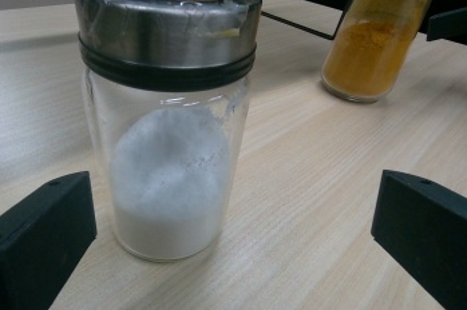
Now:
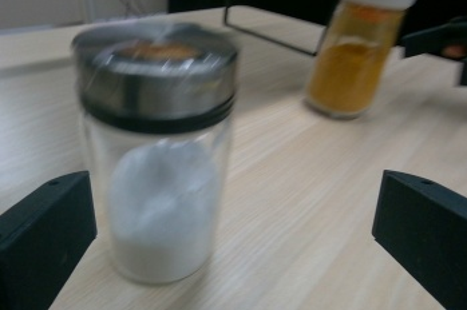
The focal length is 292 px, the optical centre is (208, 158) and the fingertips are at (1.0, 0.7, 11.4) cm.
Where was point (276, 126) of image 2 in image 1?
[290, 107]
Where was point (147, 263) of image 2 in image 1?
[152, 239]
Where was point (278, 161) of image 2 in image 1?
[292, 142]
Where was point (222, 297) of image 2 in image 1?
[231, 277]
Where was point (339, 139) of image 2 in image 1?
[356, 122]
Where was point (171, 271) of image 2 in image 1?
[178, 248]
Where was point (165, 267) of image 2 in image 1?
[171, 244]
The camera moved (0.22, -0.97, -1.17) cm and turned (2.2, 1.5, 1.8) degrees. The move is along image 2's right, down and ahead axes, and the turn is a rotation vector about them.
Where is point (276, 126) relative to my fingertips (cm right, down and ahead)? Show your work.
Match in image 1: (290, 107)
Lens distortion: small
Without the rotation = (290, 107) rotated by (-2.2, -1.5, -1.8) degrees = (280, 116)
Disparity in y = 116 - 126 = -10 px
Pixels from centre = 116 - 158 = -42 px
Depth = (focal length * move down - pixels from centre * move ahead) / disparity = (292 * (-0.97) - (-42) * (-1.17)) / (-10) = (-283.24 - 49.14) / (-10) = -332.38 / (-10) = 33.2 cm
Right of the camera = (x - centre x) * depth / focal length = (276 - 208) * 33.2 / 292 = 7.7 cm
Down from the camera = (y - centre y) * depth / focal length = (126 - 158) * 33.2 / 292 = -3.6 cm
Offset = (right, down, depth) - fingertips = (7.7, -3.6, 33.2) - (1.0, 0.7, 11.4) = (6.7, -4.3, 21.8) cm
Would the fingertips close on that exact spot? no
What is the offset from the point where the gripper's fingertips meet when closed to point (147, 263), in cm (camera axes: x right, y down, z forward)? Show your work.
Match in image 1: (152, 239)
Lens distortion: small
Without the rotation = (152, 239) rotated by (-2.2, -1.5, -1.8) degrees = (146, 254)
Disparity in y = 254 - 263 = -9 px, too small to triangulate
Depth by eye ≈ 16.0 cm
Right of the camera = (x - centre x) * depth / focal length = (147 - 208) * 16.0 / 292 = -3.3 cm
Down from the camera = (y - centre y) * depth / focal length = (263 - 158) * 16.0 / 292 = 5.8 cm
Offset = (right, down, depth) - fingertips = (-3.3, 5.8, 16.0) - (1.0, 0.7, 11.4) = (-4.3, 5.1, 4.6) cm
Would the fingertips close on that exact spot? no
